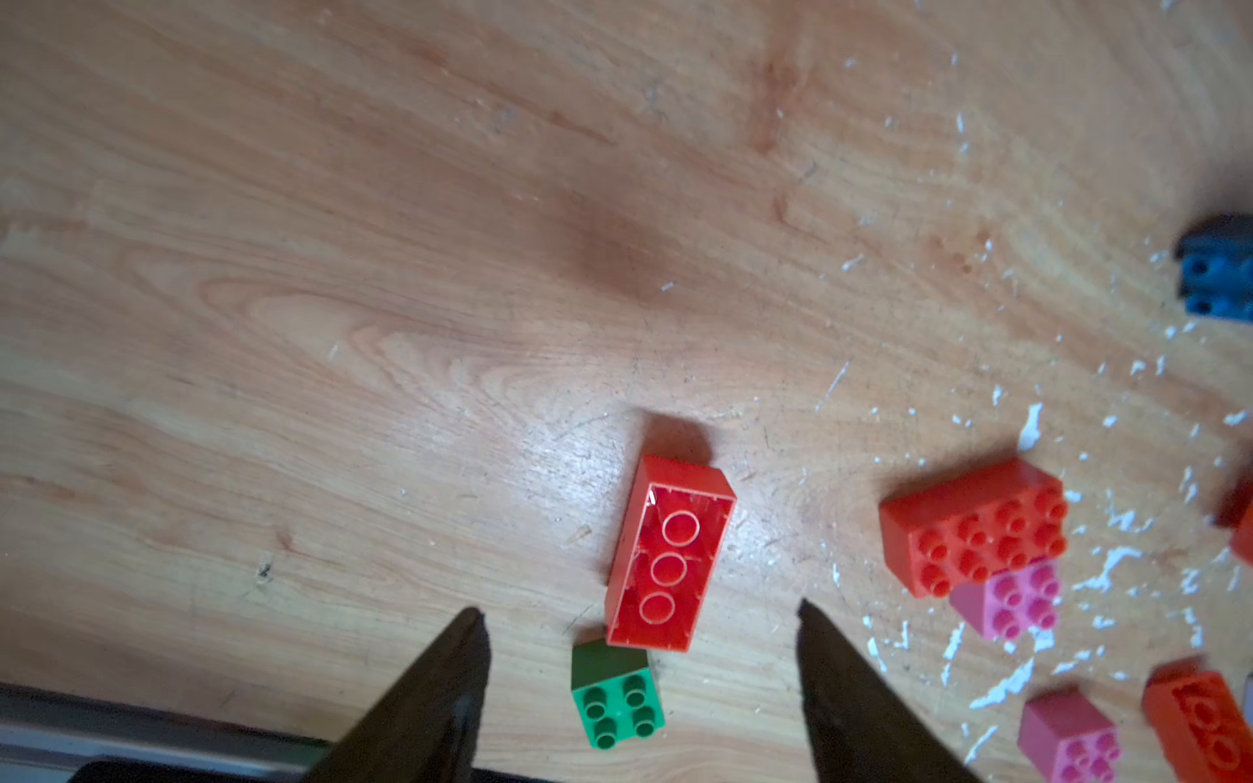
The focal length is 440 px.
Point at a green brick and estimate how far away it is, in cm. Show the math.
Location: (614, 699)
Edge pixels: (575, 702), (654, 680)
Span in pixels = √((654 − 575)² + (702 − 680)²) = 82 px
Physical span ≈ 3.2 cm
Distance = focal length × physical span / span in pixels = 440 × 3.2 / 82 = 17.2 cm
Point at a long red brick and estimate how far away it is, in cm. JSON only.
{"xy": [667, 552], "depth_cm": 15.2}
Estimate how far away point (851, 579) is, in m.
0.19
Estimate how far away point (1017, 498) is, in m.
0.17
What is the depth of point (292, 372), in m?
0.14
